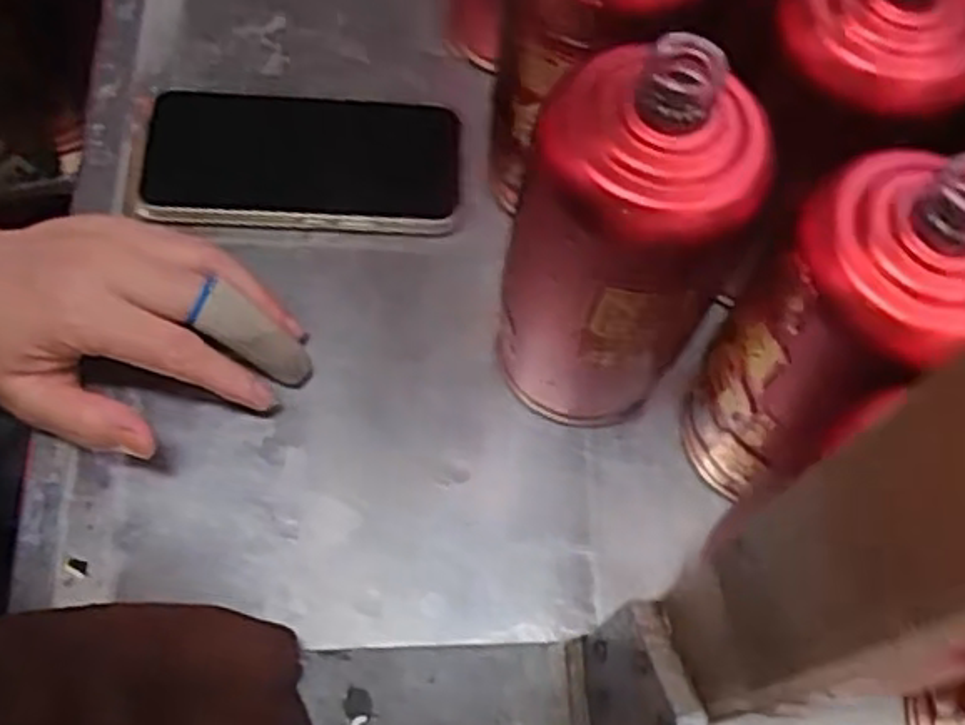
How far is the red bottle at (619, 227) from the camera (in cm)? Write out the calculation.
Edge pixels: (685, 31), (584, 425)
Actual size across the line of sight ≈ 15.5 cm
Apparent size = √((685 − 584)² + (425 − 31)²) = 407 px
Focal length ≈ 1000 px
Distance from the camera = focal length × actual size ÷ apparent size = 1000 × 15.5 ÷ 407 = 38.1 cm
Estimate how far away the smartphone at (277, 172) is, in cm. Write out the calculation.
Edge pixels: (140, 155), (459, 174)
Actual size across the line of sight ≈ 15.9 cm
Apparent size = √((459 − 140)² + (174 − 155)²) = 320 px
Distance from the camera = focal length × actual size ÷ apparent size = 1000 × 15.9 ÷ 320 = 49.7 cm
